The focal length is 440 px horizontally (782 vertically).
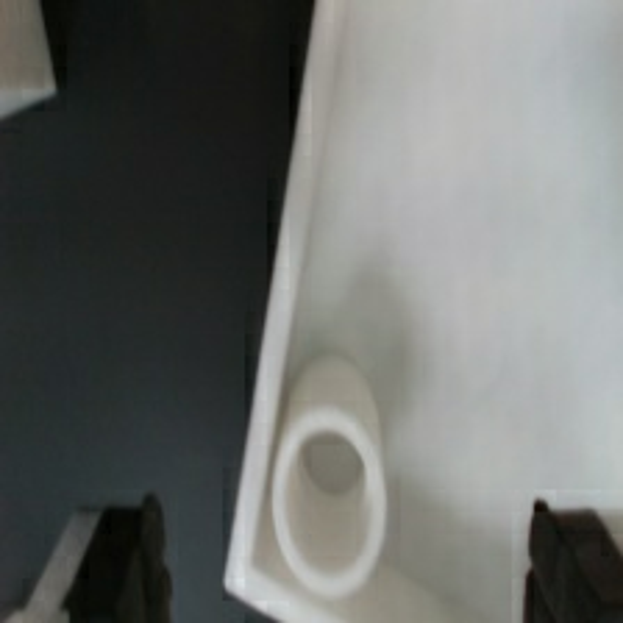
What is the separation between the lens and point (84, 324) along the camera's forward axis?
0.159m

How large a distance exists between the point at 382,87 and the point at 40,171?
11.8 cm

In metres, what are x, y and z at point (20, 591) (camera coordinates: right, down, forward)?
(-0.120, 0.065, 0.179)

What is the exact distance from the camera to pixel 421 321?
0.486ft

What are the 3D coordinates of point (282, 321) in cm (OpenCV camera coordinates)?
(-1.0, 0.2, 12.5)

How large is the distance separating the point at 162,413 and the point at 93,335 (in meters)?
0.029

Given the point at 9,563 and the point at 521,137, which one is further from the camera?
the point at 9,563

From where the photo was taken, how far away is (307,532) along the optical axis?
0.142 meters

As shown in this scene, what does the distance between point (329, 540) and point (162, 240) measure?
0.081 m

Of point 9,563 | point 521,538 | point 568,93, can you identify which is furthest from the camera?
point 9,563

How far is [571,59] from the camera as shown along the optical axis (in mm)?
133

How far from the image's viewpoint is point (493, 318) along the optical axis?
0.478ft

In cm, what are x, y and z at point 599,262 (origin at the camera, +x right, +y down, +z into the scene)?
(9.0, -0.8, 14.0)

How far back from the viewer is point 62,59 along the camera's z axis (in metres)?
0.147

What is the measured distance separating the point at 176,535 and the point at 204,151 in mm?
83

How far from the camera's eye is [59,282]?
0.158m

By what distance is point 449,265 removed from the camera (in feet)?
0.475

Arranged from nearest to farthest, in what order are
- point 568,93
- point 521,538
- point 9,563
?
point 568,93 → point 521,538 → point 9,563

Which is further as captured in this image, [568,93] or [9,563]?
[9,563]

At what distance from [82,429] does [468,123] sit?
0.150 m

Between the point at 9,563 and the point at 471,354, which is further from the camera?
the point at 9,563

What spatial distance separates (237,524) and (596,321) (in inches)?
4.74

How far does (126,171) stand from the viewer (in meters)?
0.150
